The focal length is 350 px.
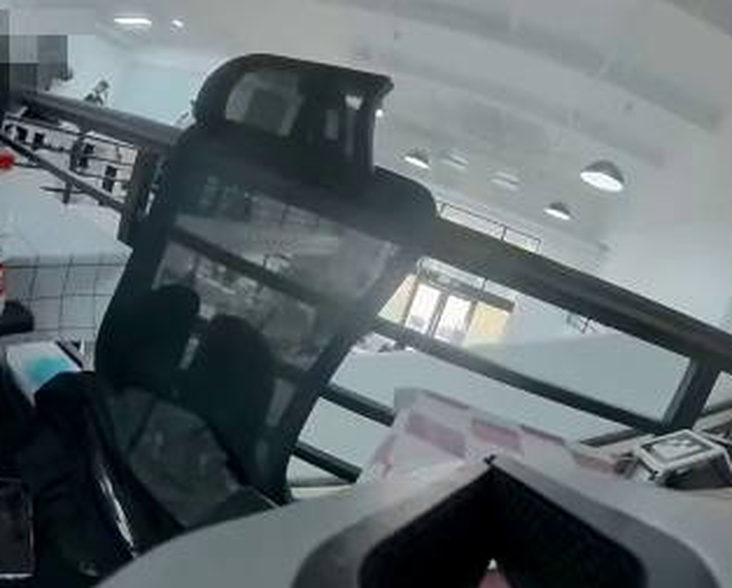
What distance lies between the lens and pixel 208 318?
56.4cm

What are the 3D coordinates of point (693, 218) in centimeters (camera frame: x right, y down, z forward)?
(377.2, -94.5, 293.9)

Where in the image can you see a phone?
(5, 530)

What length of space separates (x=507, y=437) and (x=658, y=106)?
484.8cm

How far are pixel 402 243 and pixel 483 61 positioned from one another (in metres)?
4.842

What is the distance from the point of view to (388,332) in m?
0.724

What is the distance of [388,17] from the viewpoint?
4005 mm

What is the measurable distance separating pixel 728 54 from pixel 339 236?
419.5 centimetres

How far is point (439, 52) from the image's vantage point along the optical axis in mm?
4202

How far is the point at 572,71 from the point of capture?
333.5cm

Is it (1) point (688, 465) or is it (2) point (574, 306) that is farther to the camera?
(2) point (574, 306)

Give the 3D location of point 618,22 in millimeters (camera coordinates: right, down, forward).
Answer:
(2306, -2821, 2392)

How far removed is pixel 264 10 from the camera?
4.004 metres

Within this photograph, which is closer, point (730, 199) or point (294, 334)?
point (294, 334)

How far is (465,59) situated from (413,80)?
950mm

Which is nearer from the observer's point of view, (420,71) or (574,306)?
(574,306)

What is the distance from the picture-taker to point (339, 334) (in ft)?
1.576

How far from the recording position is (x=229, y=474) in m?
0.487
